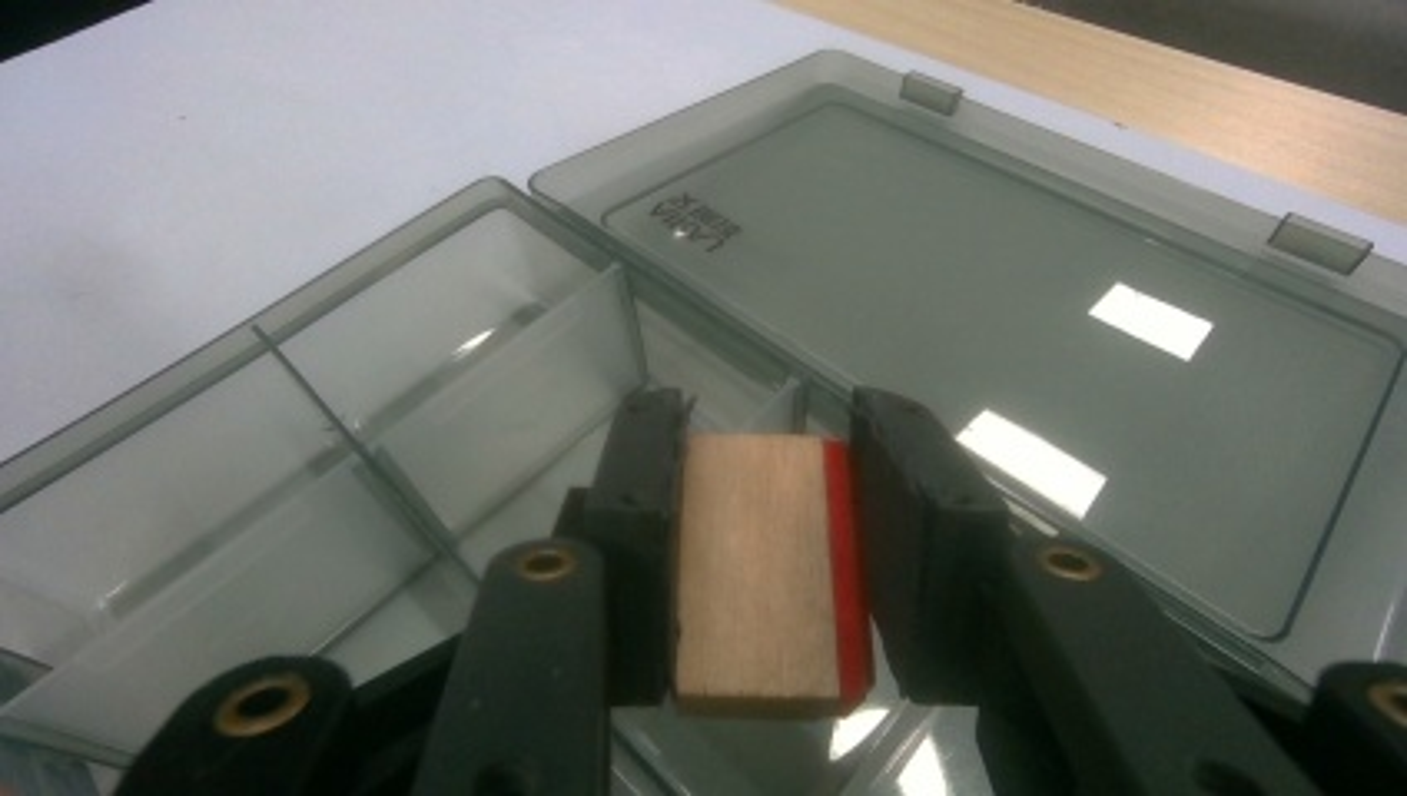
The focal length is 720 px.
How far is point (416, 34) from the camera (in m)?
0.307
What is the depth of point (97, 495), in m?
0.144
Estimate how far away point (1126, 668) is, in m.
0.055
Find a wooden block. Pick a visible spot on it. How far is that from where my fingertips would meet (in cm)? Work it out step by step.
Where the fingertips would meet: at (759, 454), depth: about 11.2 cm
Wooden block: at (768, 601), depth: about 8.5 cm
Ahead = object depth - fingertip depth = 8.5 - 11.2 = -2.7 cm
Right of the fingertips: about -0.1 cm
Down from the fingertips: about 1.5 cm
Total distance = sqrt(ahead^2 + right^2 + down^2) = sqrt((-2.7)^2 + (-0.1)^2 + 1.5^2) = 3.1 cm
